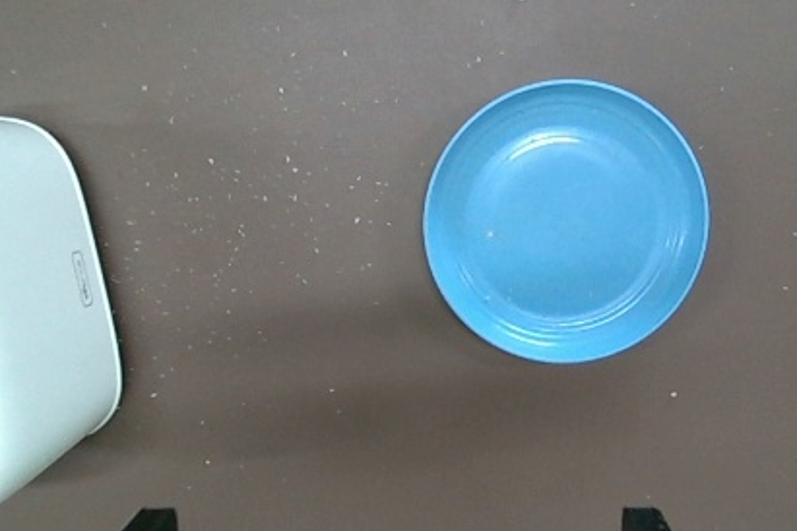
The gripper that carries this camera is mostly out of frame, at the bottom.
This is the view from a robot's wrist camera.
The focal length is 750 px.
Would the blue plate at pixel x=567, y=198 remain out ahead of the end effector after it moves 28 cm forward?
Yes.

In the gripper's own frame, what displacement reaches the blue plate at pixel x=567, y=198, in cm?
It's 9.3 cm to the right, 5.9 cm up and 37.8 cm forward in the gripper's frame.

